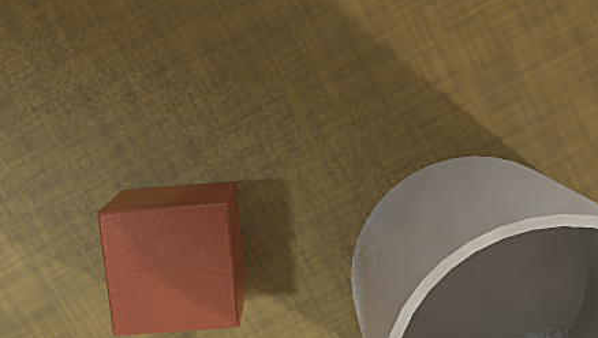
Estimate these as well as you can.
(1) What's the straight distance from the point at <397, 153> over to the cube at pixel <174, 258>? Roughly is fine. Tell me briefly.
Solution: Between the point at <397, 153> and the cube at pixel <174, 258>, the distance is 9cm.
(2) What is the true 3D distance from the point at <301, 156> to the point at <224, 275>? Roughly is fine. Tell me briefly.
Solution: The distance from the point at <301, 156> to the point at <224, 275> is 6cm.
(3) Roughly how far is the point at <120, 303> from the point at <589, 52> in the actual scene? Roughly is fine. Tell me briefly.
Solution: A straight line from the point at <120, 303> to the point at <589, 52> would be 18cm long.
(4) Tell me if the cube at pixel <174, 258> is beyond 36cm from the camera. True or false?
Solution: False
(5) What's the distance from my viewpoint to the point at <224, 275>? Roughly is fine. Tell me briefly.
Solution: In this image, the depth of the point at <224, 275> is roughly 26cm.
(6) distance camera the point at <397, 153>
Roughly is fine. Tell me briefly.
Solution: Relative to the camera, the point at <397, 153> sits at a depth of 30cm.
